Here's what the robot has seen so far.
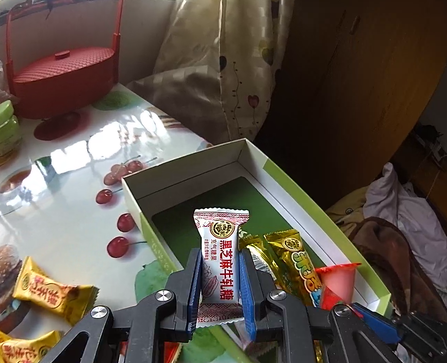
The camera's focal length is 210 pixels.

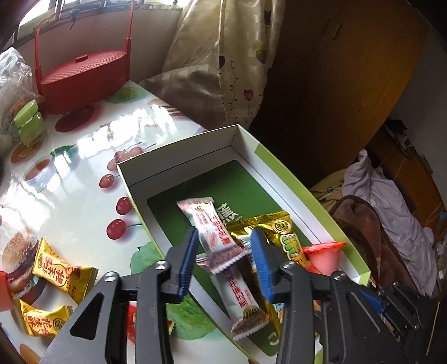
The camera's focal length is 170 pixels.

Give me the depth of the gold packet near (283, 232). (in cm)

14.6cm

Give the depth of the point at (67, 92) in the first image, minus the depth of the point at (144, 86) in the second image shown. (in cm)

-23.6cm

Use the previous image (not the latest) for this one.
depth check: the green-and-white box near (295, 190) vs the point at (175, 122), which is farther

the point at (175, 122)

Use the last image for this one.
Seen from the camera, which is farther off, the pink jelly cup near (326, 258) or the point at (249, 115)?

the point at (249, 115)

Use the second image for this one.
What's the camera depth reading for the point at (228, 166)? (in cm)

20.7cm

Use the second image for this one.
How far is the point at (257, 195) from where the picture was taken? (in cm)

19.2cm

